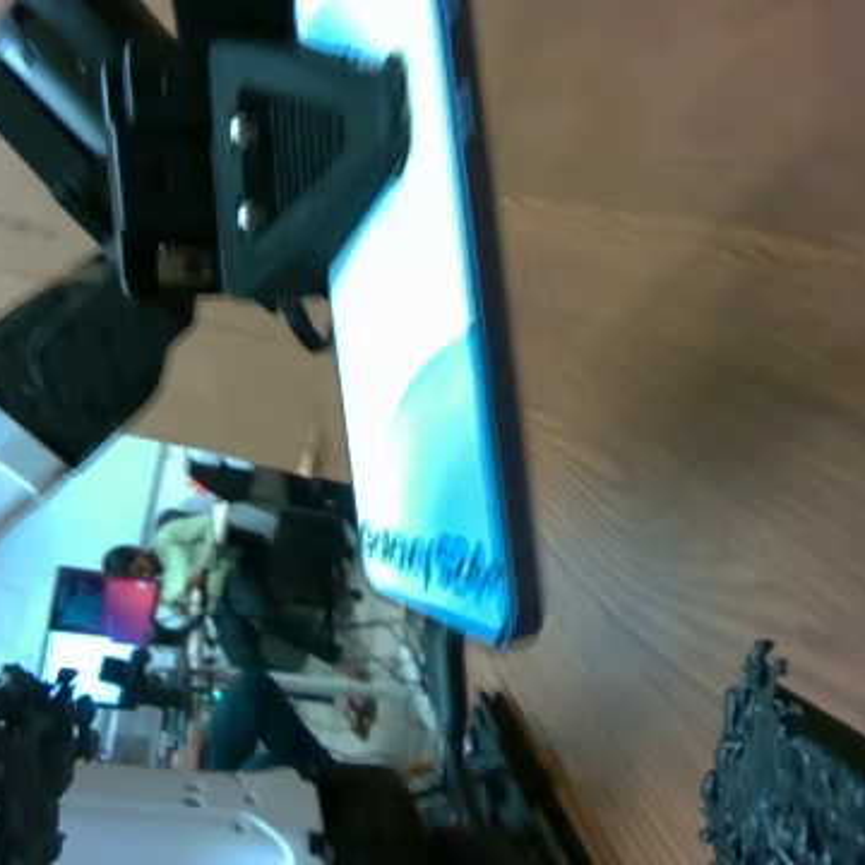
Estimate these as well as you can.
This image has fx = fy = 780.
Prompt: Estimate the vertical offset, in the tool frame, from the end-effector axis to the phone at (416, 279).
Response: Up by 3.5 cm.

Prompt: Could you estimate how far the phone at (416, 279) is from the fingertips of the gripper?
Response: 8.3 cm.

